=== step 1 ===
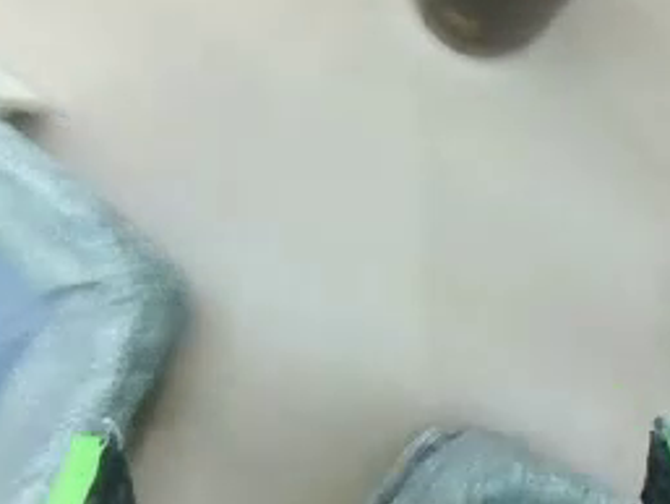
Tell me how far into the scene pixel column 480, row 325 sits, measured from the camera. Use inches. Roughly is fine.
13 inches.
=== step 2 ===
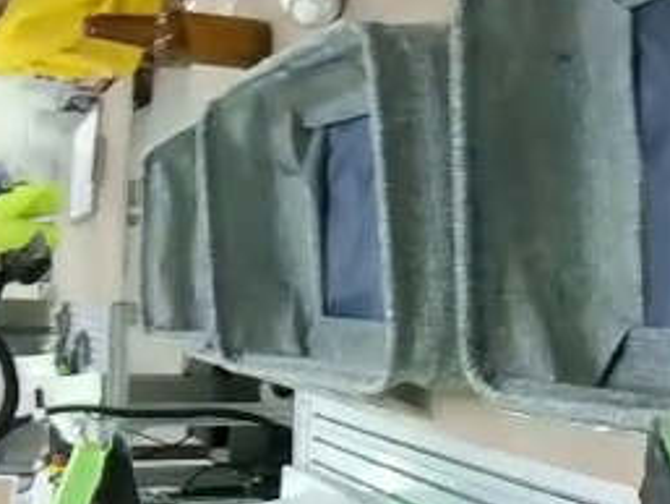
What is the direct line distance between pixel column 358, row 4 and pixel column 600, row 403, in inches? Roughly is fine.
19 inches.
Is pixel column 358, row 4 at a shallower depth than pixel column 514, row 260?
No.
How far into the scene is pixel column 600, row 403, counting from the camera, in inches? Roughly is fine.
14 inches.
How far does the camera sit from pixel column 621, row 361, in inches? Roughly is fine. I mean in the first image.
13 inches.
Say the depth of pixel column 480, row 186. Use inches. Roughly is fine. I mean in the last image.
18 inches.
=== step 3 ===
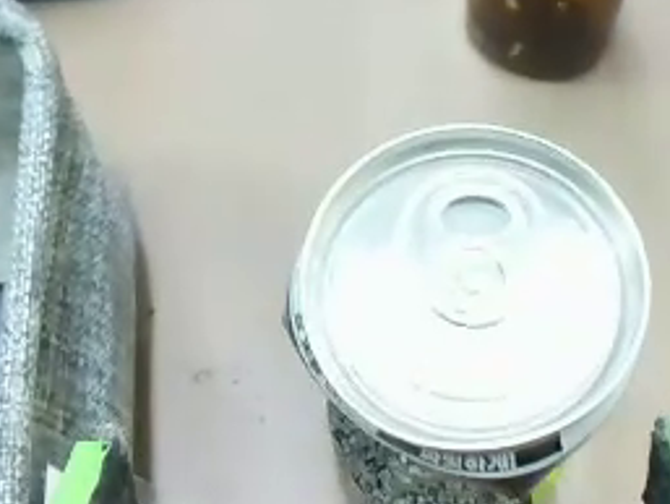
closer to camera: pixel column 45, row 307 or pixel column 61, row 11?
Pixel column 45, row 307.
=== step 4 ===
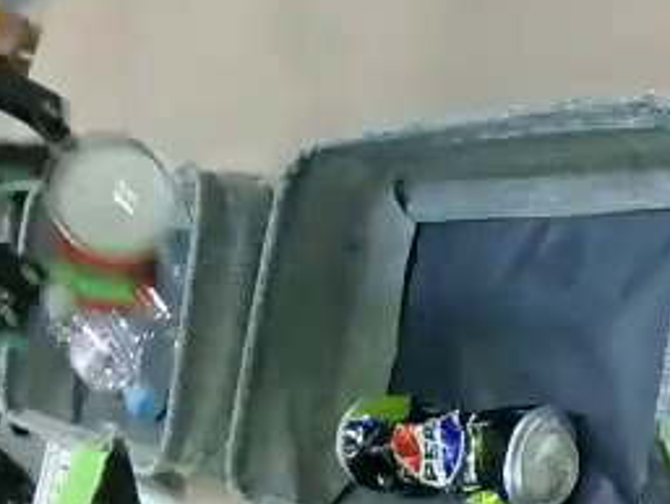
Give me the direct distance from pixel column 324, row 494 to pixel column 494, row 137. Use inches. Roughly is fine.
10 inches.
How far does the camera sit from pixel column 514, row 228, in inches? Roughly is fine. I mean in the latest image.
21 inches.
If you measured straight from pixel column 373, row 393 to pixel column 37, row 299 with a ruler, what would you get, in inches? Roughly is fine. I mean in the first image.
5 inches.
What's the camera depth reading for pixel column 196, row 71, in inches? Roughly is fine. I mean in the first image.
13 inches.
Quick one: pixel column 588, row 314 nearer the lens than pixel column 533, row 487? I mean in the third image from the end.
Yes.
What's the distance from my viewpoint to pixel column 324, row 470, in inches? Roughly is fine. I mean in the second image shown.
45 inches.
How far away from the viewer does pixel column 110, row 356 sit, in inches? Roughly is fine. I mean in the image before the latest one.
9 inches.
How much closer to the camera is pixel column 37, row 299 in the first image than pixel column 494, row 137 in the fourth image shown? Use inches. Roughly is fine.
6 inches.
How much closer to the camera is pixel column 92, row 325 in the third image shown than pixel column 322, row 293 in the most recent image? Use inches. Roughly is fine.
15 inches.
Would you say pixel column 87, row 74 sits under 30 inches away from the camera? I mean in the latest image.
No.
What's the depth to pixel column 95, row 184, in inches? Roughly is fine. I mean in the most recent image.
16 inches.
